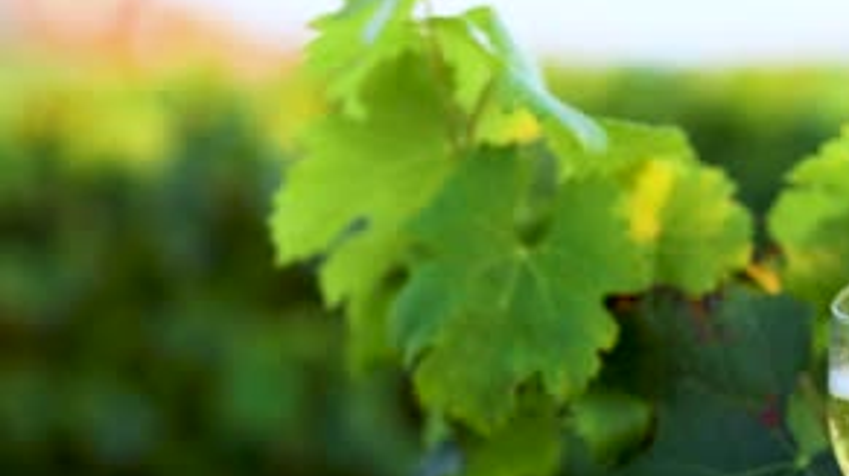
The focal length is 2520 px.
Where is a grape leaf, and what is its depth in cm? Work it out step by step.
Position in the image: (363, 194)
Edges: (351, 357), (406, 56)
Size in the image = √((406 - 351)² + (357 - 56)²) = 306 px
Actual size ≈ 8.5 cm
Depth = focal length · actual size / size in the image = 2520 · 8.5 / 306 = 70.0 cm
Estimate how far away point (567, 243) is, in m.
0.666
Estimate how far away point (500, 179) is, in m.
0.678
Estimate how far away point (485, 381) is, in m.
0.654
